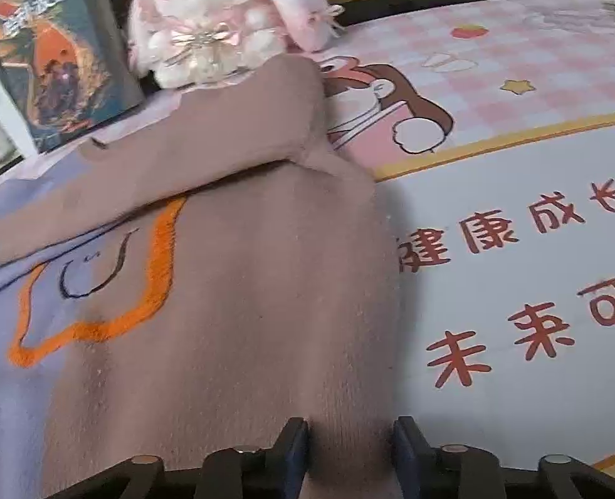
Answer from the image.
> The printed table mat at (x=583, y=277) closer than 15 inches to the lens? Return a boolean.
true
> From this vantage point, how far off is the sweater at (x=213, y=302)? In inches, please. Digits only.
9.0
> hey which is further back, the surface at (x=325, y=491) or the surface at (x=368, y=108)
surface at (x=368, y=108)
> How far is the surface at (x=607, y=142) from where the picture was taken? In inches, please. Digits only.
9.4
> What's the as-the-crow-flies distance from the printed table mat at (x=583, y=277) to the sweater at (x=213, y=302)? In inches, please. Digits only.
6.9
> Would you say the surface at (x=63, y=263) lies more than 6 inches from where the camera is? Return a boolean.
true
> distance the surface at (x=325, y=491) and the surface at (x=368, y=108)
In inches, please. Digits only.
11.1
